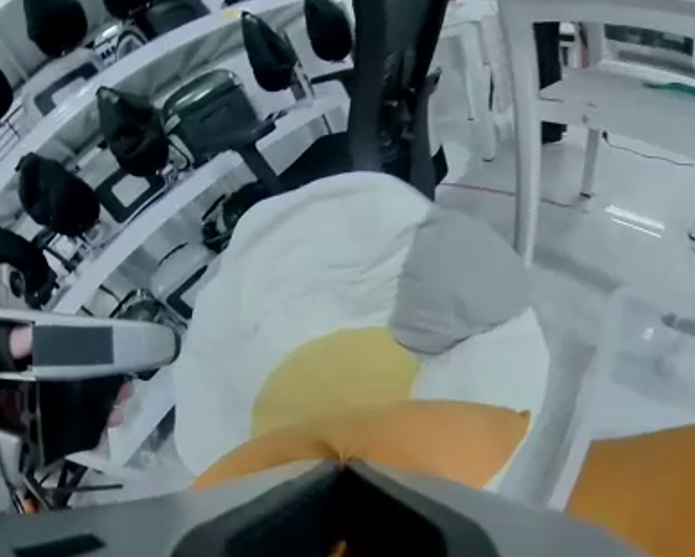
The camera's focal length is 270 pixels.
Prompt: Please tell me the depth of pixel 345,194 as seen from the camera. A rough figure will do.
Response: Around 0.60 m.

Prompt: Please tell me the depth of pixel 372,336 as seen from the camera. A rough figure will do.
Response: Around 0.65 m.

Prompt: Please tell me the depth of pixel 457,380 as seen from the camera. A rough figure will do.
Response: Around 0.45 m.

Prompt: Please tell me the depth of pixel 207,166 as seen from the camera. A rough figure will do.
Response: Around 0.78 m.

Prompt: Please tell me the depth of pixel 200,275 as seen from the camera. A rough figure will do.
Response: Around 1.03 m.

